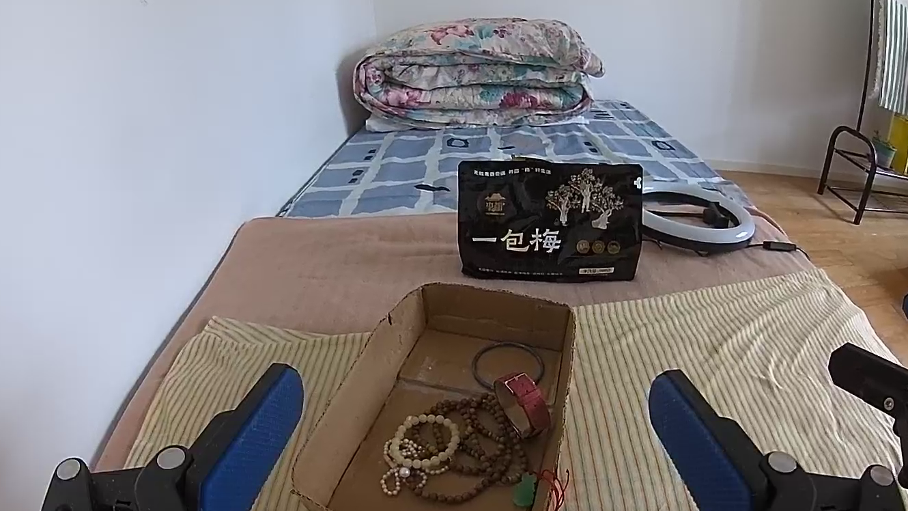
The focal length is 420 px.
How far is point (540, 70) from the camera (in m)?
1.151
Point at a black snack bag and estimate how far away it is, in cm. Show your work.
Position in the image: (551, 222)
Endpoints: (457, 216), (642, 223)
Size in the image = √((642 - 457)² + (223 - 216)²) = 185 px
Actual size ≈ 23.7 cm
Distance from the camera = focal length × actual size / size in the image = 420 × 23.7 / 185 = 53.8 cm
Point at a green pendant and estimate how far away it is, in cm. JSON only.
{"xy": [526, 490], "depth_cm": 28.6}
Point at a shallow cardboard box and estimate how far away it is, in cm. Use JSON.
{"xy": [360, 420], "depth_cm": 33.6}
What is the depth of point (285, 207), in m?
0.832
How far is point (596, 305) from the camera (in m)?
0.483
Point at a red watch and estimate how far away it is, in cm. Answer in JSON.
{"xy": [524, 404], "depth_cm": 30.8}
